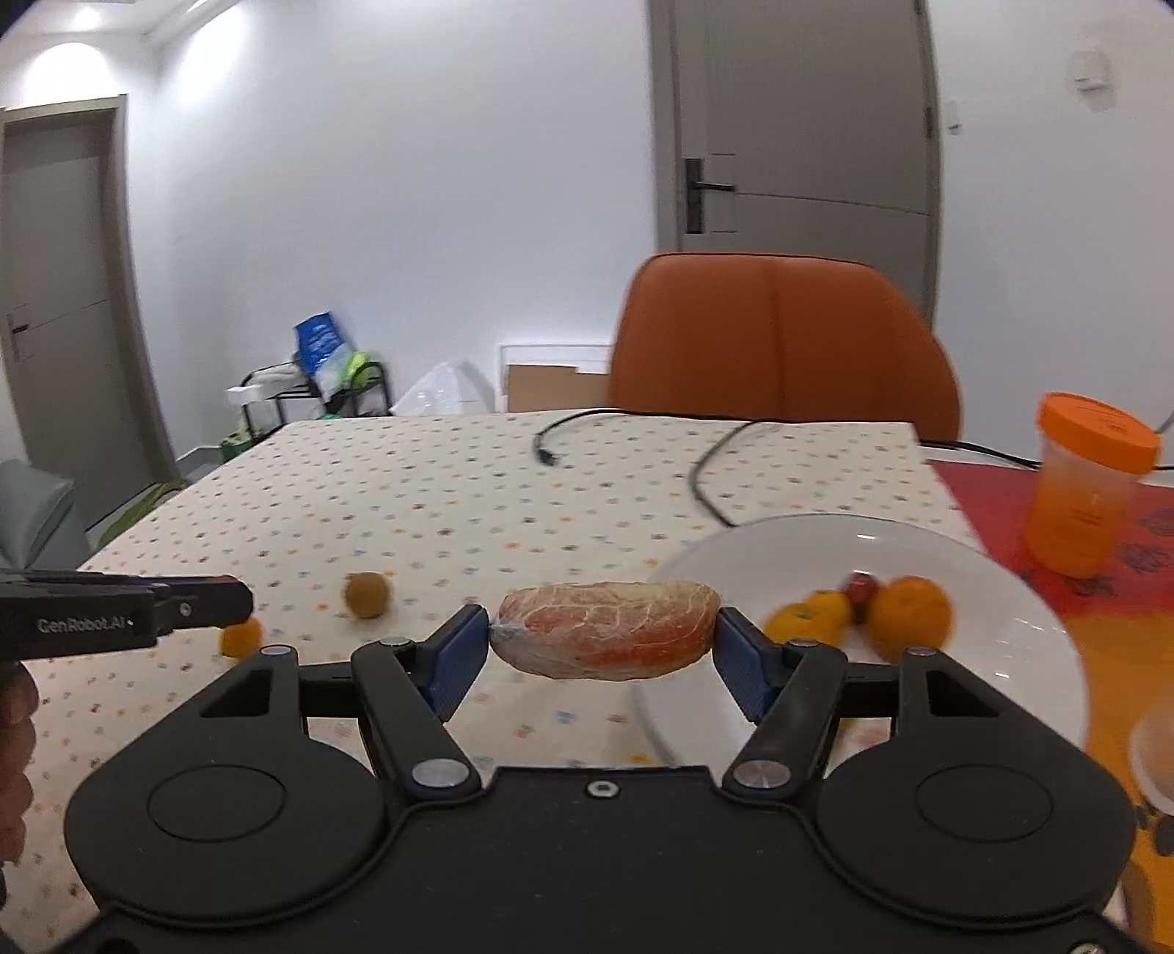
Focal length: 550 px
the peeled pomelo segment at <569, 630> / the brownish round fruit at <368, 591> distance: 198 millimeters
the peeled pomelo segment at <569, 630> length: 53 millimeters
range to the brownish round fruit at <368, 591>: 278 millimeters
